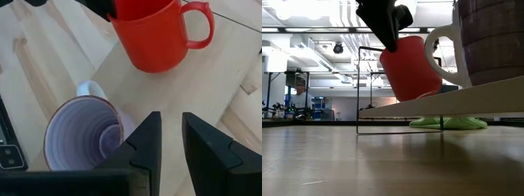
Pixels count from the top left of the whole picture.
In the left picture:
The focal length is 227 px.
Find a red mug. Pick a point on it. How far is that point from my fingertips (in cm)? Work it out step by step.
Where the fingertips would meet: pixel (178, 121), depth ≈ 10.9 cm
Red mug: pixel (153, 24), depth ≈ 23.7 cm
Ahead = object depth − fingertip depth = 23.7 − 10.9 = 12.8 cm
Right of the fingertips ≈ -1.4 cm
Down from the fingertips ≈ -7.9 cm
Distance = √(ahead² + right² + down²) = √(12.8² + (-1.4)² + (-7.9)²) = 15.1 cm
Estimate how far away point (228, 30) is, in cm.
33.3
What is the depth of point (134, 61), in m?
0.293
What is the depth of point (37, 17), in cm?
48.8
